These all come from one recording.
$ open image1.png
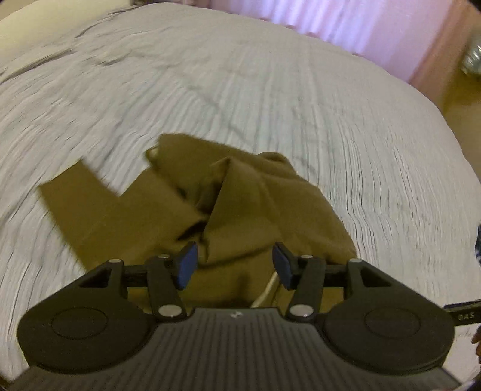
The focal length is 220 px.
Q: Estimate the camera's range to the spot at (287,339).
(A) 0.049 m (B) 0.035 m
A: A
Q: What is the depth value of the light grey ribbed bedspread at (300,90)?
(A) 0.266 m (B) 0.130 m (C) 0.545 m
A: C
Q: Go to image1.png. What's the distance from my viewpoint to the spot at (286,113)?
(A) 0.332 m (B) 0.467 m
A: B
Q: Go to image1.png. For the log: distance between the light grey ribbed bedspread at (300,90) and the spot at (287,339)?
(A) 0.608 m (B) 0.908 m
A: A
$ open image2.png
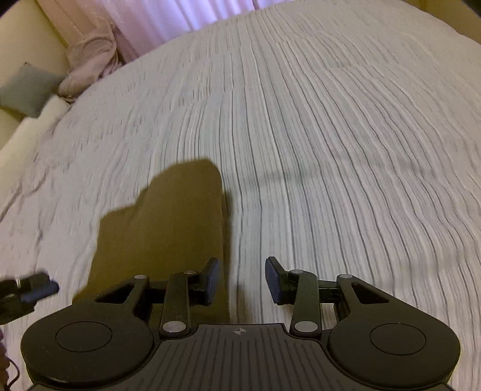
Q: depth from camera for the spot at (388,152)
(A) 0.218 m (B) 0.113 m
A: A
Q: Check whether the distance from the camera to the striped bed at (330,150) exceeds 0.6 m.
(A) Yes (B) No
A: B
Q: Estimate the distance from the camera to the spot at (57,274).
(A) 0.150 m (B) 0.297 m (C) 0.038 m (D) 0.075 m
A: B
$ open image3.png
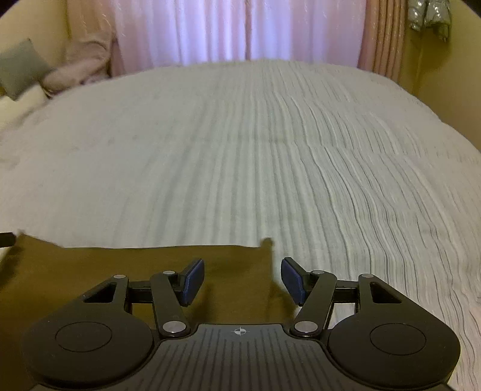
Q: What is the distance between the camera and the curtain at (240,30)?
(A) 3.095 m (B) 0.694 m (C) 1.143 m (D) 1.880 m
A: C
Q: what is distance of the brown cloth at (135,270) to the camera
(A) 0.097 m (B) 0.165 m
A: B
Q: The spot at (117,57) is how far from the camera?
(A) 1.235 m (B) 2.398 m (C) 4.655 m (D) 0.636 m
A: A
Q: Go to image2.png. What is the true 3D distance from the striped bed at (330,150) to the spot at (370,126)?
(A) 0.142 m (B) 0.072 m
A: B
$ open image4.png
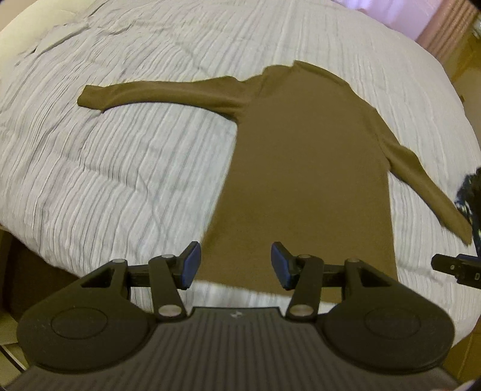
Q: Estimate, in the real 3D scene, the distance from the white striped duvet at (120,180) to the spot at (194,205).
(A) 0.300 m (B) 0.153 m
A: B
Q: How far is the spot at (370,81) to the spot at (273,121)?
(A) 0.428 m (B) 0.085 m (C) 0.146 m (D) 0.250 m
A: A
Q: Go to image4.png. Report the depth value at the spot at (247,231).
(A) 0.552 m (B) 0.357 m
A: B
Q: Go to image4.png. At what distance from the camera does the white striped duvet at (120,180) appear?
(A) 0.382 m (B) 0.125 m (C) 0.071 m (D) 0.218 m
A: A
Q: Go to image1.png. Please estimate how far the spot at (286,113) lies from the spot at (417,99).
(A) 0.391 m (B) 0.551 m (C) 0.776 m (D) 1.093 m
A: D
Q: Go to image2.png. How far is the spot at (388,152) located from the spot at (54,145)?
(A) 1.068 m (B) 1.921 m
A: A
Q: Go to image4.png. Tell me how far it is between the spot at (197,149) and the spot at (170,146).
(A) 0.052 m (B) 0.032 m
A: A
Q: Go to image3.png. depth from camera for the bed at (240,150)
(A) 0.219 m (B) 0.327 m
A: B
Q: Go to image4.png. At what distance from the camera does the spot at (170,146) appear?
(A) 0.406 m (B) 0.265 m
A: A
